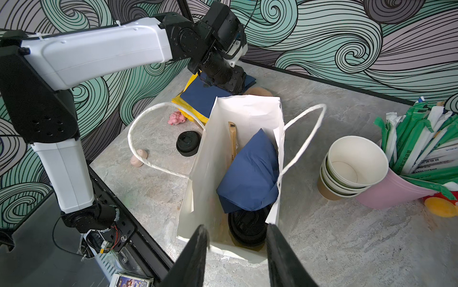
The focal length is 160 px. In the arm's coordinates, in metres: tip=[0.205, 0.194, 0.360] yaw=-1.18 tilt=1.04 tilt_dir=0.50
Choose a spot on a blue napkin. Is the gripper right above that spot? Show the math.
Blue napkin: pixel (247, 190)
Spot straight below the gripper: (260, 246)
Gap right in the picture: about -0.006 m
Gap up in the picture: about 0.069 m
Picture right, in the arm's axes = (cos(yaw), sin(yaw)) = (cos(-1.18), sin(-1.18)) = (0.381, -0.925)
Picture up, in the arm's axes = (-sin(yaw), cos(yaw)) = (0.925, 0.381)
Move = gap right * picture right + gap up * picture up = -0.006 * (0.381, -0.925) + 0.069 * (0.925, 0.381) = (0.062, 0.032) m
Target = tip + move = (0.205, 0.194) + (0.062, 0.032) = (0.267, 0.226) m
Distance to move = sqrt(0.062^2 + 0.032^2) = 0.070 m
Lined up (within 0.02 m)? 0.070 >= 0.02, so no
